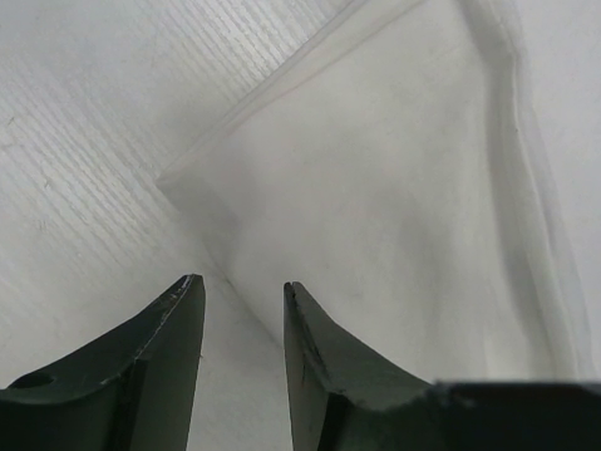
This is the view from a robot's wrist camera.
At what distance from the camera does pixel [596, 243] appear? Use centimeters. Roughly 21 centimetres from the viewpoint.
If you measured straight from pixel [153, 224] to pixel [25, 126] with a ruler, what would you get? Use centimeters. About 6 centimetres.
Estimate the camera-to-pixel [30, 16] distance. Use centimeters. It's about 16 centimetres away.
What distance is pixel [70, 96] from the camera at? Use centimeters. It's 16 centimetres away.
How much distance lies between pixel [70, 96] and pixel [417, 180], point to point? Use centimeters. Estimated: 13 centimetres.
